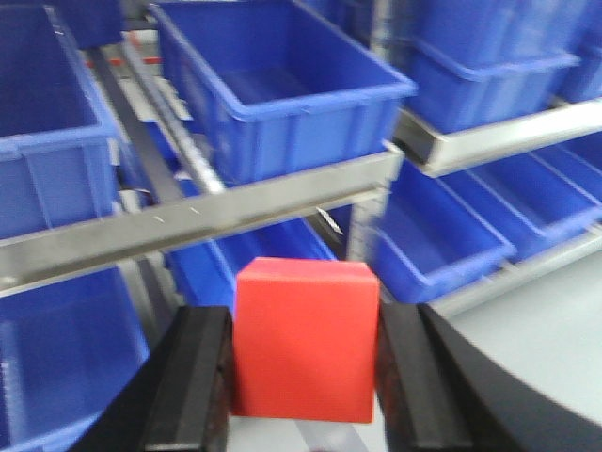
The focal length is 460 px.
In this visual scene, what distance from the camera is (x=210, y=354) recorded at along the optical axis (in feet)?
0.326

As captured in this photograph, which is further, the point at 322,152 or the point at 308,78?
the point at 308,78

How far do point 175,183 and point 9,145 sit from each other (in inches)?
10.42

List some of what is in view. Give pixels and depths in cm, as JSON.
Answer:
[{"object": "red cube", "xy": [306, 333], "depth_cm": 11.0}]

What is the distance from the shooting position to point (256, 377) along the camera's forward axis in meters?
0.114

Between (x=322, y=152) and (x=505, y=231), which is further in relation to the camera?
(x=505, y=231)

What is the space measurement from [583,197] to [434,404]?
5.708ft

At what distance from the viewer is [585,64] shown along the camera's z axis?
1163 millimetres

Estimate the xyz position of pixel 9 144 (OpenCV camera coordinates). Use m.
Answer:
(-0.350, -0.080, 0.564)

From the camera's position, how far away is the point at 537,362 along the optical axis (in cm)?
144.7

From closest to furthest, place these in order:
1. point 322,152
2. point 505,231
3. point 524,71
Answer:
point 322,152 < point 524,71 < point 505,231

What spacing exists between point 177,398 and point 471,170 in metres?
1.840

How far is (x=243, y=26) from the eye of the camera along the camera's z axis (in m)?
1.159

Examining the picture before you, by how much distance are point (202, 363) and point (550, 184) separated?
1.790m

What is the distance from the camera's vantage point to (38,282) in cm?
69.8

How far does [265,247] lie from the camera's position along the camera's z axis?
1343 mm

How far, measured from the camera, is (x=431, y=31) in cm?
98.4

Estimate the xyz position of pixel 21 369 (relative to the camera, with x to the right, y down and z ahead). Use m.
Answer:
(-0.635, 0.359, 1.064)
